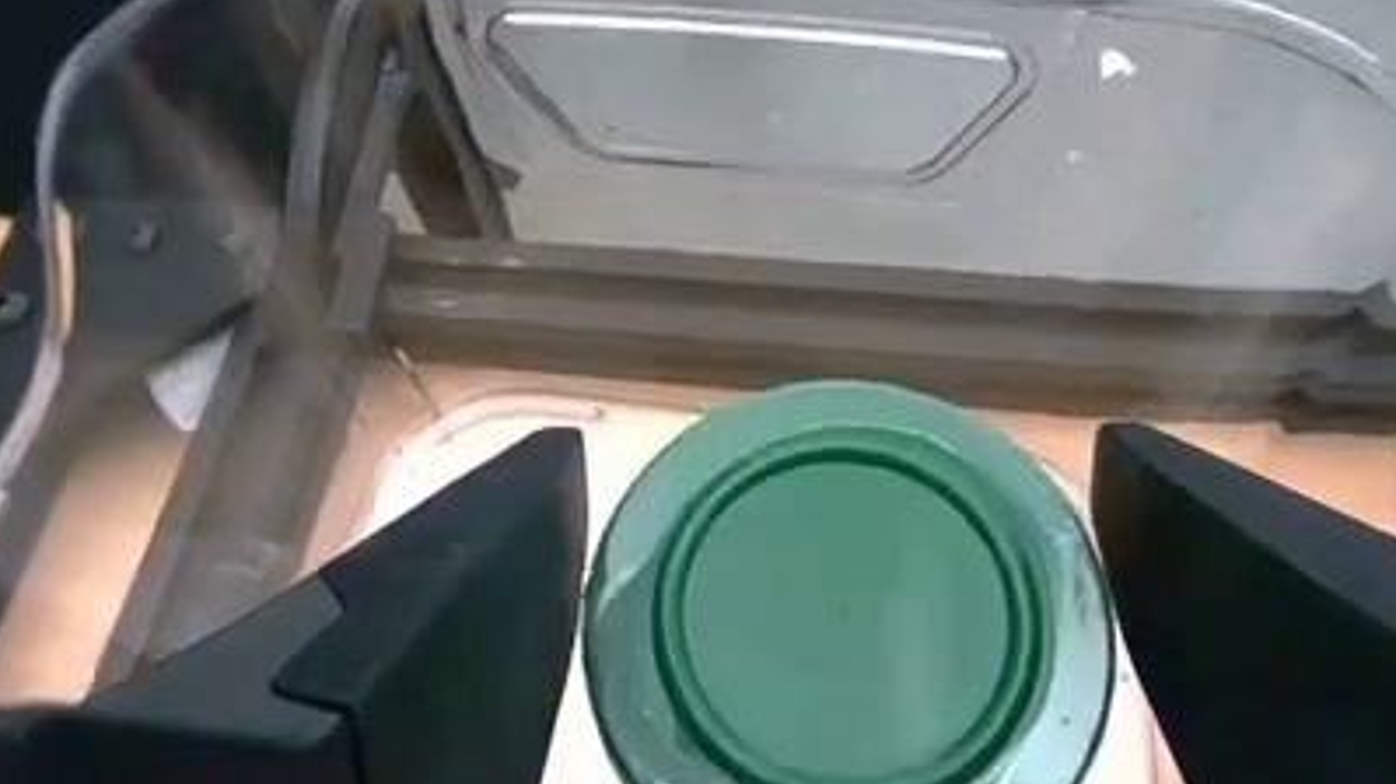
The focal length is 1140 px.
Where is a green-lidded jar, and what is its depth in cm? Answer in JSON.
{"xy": [855, 628], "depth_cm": 8.4}
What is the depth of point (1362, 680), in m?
0.07
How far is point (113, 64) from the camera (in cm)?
15.4
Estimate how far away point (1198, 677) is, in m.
0.08
